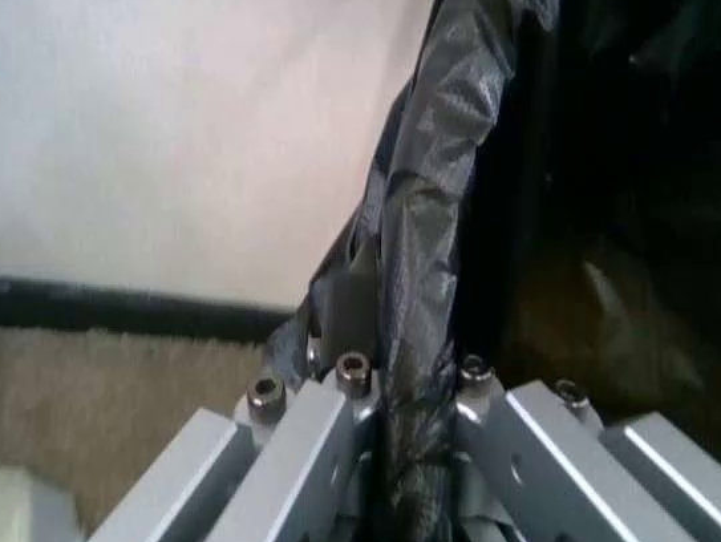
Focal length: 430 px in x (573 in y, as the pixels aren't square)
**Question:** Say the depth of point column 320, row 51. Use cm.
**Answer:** 35.3 centimetres

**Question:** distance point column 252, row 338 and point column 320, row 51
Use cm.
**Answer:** 27.4 centimetres

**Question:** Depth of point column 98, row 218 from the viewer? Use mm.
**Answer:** 398 millimetres

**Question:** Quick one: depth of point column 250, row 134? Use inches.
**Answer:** 15.0 inches

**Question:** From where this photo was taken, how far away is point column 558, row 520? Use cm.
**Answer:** 7.1 centimetres

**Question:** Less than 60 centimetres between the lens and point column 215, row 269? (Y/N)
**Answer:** Y

